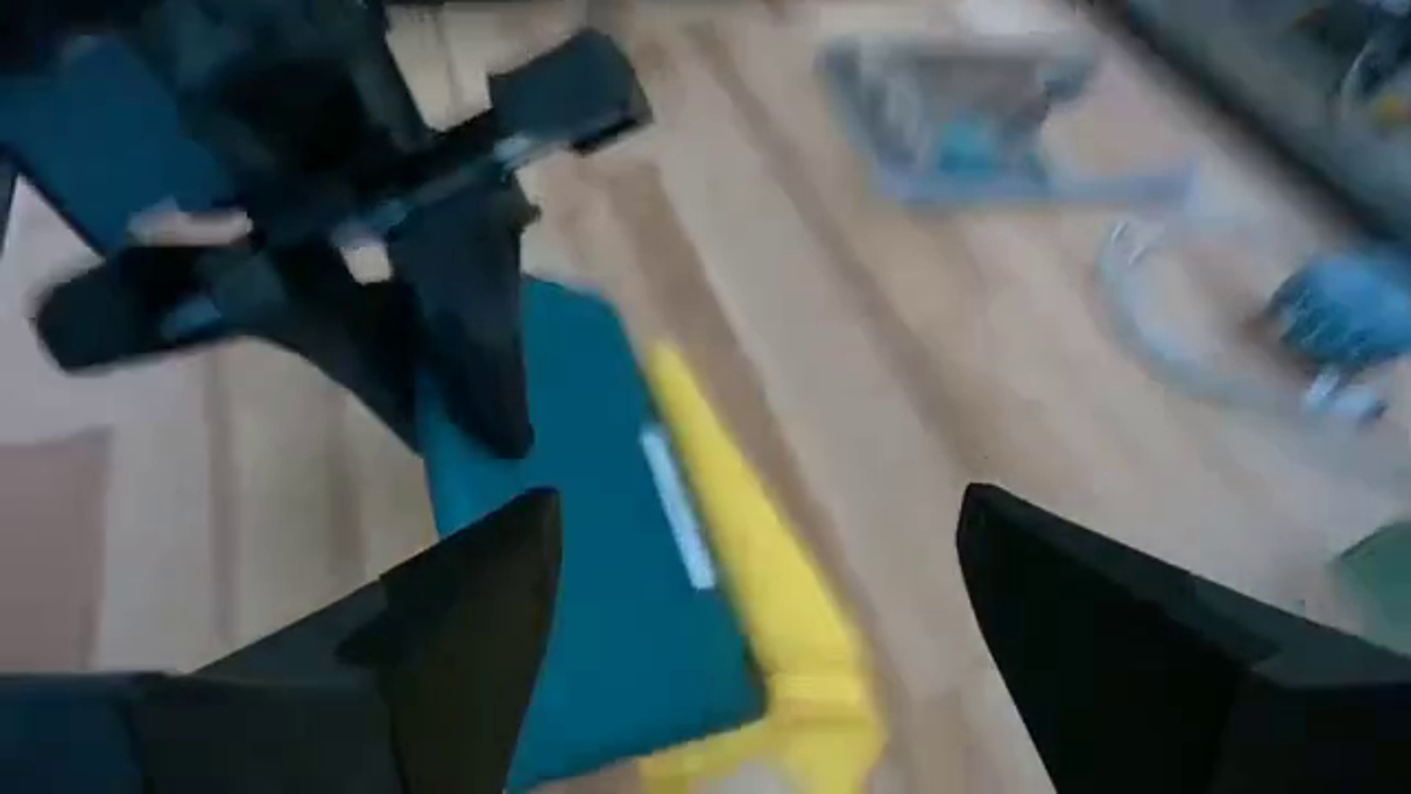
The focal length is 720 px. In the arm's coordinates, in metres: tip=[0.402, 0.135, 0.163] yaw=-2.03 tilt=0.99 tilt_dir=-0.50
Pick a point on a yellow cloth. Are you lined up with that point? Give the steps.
Yellow cloth: pixel (821, 735)
Spot straight below the gripper: (704, 727)
Gap right in the image ≈ 0.042 m
Gap up in the image ≈ 0.002 m
Image right, in the arm's axes = (cos(yaw), sin(yaw)) = (cos(-2.03), sin(-2.03)) = (-0.443, -0.896)
Image up, in the arm's axes = (-sin(yaw), cos(yaw)) = (0.896, -0.443)
Move = gap right × image right + gap up × image up = 0.042 × (-0.443, -0.896) + 0.002 × (0.896, -0.443) = (-0.017, -0.039) m
Goal = tip + move = (0.402, 0.135) + (-0.017, -0.039) = (0.385, 0.096) m
Distance to move = √((-0.017)² + (-0.039)²) = 0.043 m
Lined up (within 0.02 m)? 0.043 ≥ 0.02, so no
